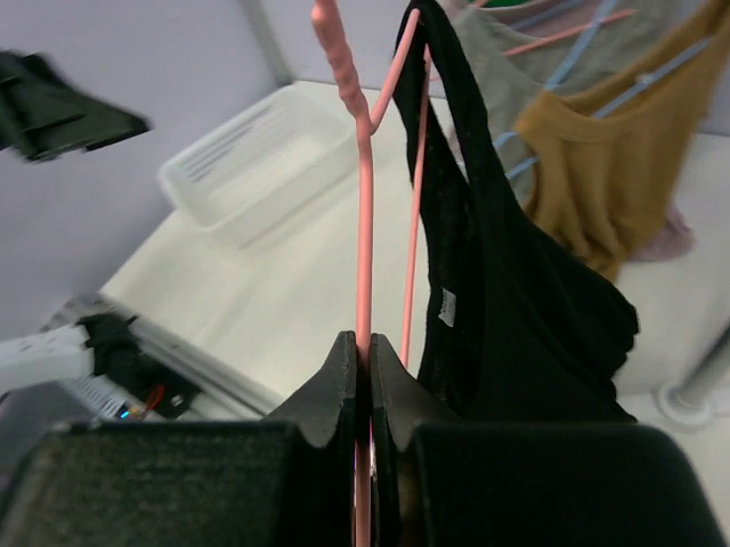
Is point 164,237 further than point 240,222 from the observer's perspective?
Yes

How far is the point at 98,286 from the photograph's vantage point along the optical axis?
93.4 centimetres

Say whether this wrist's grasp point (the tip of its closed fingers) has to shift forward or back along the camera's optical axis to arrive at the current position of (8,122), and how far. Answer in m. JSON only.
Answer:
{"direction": "forward", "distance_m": 0.215}

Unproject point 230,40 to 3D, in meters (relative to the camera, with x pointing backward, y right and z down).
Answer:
(-1.011, -0.316, -0.544)

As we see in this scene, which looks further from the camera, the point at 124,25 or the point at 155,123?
the point at 155,123

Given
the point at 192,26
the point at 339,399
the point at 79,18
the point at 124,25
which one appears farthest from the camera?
the point at 192,26

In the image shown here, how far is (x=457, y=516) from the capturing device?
3.0 centimetres

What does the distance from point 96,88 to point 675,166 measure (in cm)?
92.5

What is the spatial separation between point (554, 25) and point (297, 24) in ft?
2.190

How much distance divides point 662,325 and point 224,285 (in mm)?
692

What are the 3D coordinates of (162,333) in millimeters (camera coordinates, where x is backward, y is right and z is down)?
(-786, -366, 97)

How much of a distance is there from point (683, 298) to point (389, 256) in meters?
0.428

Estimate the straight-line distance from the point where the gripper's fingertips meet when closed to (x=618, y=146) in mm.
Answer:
419

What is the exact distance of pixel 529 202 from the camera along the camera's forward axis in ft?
1.518

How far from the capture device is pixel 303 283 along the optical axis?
30.33 inches

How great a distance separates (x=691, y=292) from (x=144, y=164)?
100.3 cm

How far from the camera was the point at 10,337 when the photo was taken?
82.3cm

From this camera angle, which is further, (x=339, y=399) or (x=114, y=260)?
(x=114, y=260)

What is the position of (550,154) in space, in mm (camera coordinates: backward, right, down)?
(-399, 162, -112)

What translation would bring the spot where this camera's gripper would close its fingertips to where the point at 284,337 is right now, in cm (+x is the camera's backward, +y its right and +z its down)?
(-56.8, -13.5, 7.6)

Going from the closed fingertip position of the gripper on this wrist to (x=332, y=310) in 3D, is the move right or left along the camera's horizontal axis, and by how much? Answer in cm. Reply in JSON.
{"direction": "left", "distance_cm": 5.8}

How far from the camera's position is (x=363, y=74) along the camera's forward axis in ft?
3.431

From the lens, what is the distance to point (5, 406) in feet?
2.563

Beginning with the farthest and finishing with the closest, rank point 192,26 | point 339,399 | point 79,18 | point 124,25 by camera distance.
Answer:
point 192,26 → point 124,25 → point 79,18 → point 339,399

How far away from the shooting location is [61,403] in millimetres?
755

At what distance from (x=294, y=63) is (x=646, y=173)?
0.913m

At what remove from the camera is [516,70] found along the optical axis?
0.509 m
